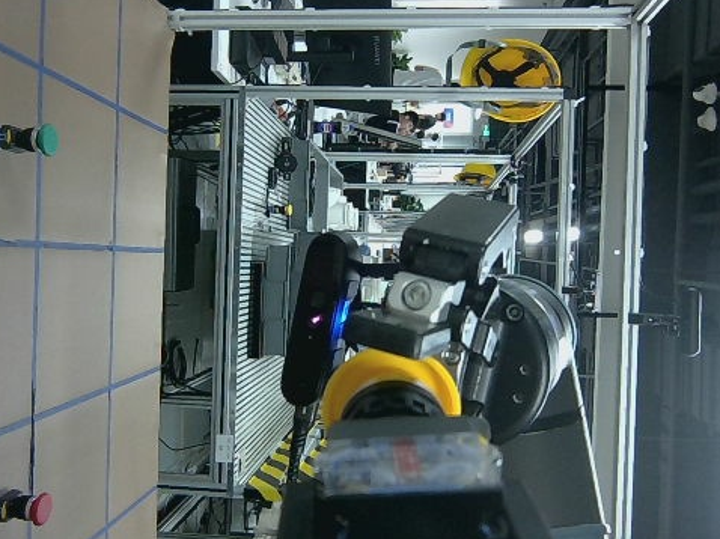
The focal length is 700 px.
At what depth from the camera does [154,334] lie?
1.376 metres

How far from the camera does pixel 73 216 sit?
3.398 feet

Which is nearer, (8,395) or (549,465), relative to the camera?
(549,465)

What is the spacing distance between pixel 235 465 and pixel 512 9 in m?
1.381

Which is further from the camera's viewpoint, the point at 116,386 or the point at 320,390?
the point at 116,386

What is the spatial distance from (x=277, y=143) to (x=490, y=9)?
0.998 meters

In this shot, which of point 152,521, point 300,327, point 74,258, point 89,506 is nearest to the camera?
point 300,327

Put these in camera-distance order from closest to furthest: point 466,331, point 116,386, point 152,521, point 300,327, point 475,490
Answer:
point 475,490 → point 466,331 → point 300,327 → point 116,386 → point 152,521

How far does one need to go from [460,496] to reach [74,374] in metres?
1.041

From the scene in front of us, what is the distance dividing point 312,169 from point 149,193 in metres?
1.232

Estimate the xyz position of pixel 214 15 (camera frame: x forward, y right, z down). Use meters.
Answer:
(1.348, -0.282, -0.493)

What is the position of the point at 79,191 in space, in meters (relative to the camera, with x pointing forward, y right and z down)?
(1.054, -0.427, -0.118)

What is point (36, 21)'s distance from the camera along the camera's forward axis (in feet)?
3.010

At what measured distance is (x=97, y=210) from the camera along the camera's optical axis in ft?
3.650

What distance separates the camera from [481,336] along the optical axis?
0.836 ft

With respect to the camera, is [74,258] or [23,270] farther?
[74,258]

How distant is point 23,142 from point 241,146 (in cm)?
105.2

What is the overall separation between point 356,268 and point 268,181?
5.952 ft

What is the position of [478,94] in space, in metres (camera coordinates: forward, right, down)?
(2.079, 0.352, -0.523)

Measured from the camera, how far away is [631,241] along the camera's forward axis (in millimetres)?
1571

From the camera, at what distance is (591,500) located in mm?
398

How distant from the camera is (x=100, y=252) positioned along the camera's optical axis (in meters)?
1.130

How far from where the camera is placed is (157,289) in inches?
54.08
